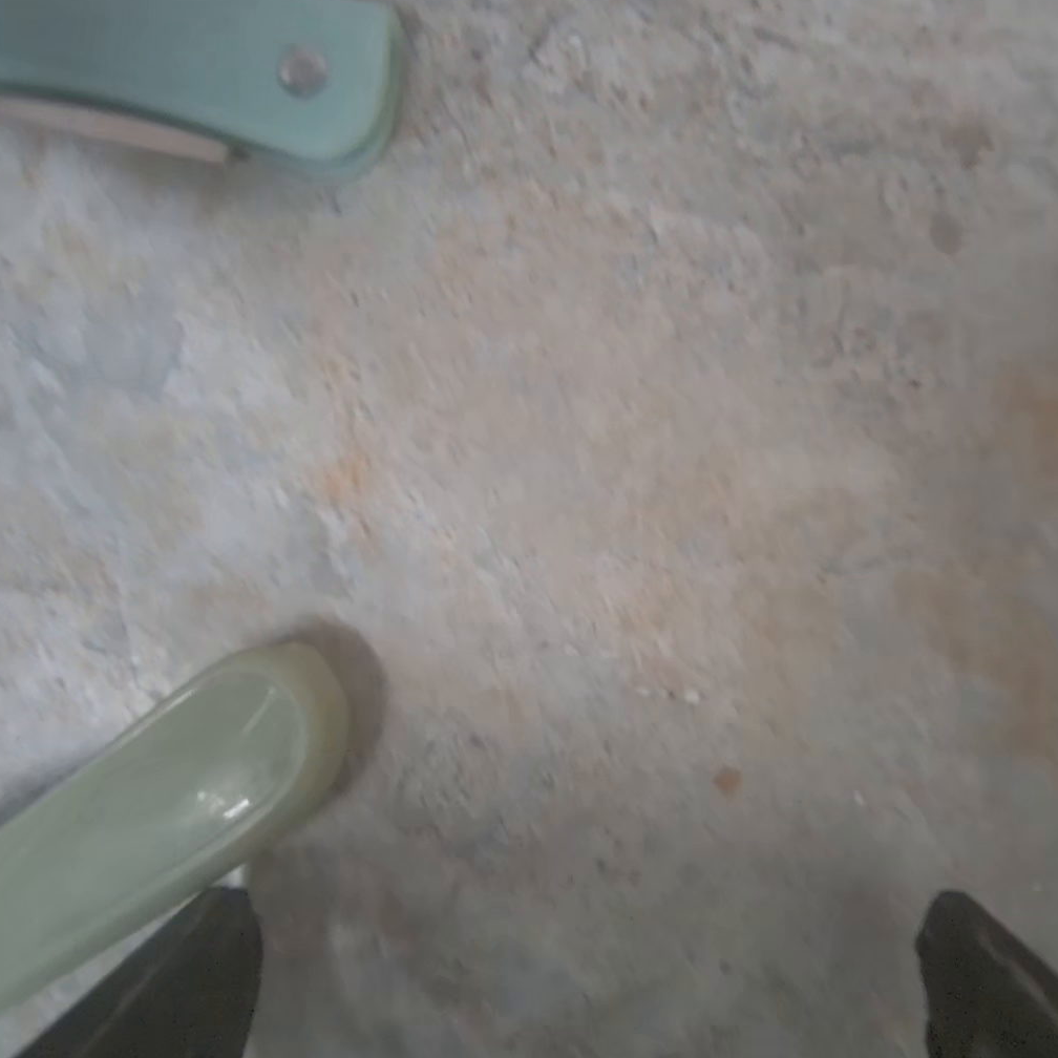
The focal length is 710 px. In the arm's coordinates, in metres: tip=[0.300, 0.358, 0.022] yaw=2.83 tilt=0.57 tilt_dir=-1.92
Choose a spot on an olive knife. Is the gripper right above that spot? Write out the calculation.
Olive knife: at (15, 875)
Going straight down, the gripper lands at: (583, 888)
Error right in the picture ≈ -0.079 m
Error up in the picture ≈ 0.004 m
Picture right, in the arm's axes = (cos(yaw), sin(yaw)) = (cos(2.83), sin(2.83)) = (-0.952, 0.307)
Picture up, in the arm's axes = (-sin(yaw), cos(yaw)) = (-0.307, -0.952)
Move = error right × picture right + error up × picture up = -0.079 × (-0.952, 0.307) + 0.004 × (-0.307, -0.952) = (0.074, -0.028) m
New position = tip + move = (0.300, 0.358) + (0.074, -0.028) = (0.374, 0.330) m
Length of the move = √(0.074² + (-0.028)²) = 0.079 m
Lined up (within 0.02 m)? 0.079 ≥ 0.02, so no
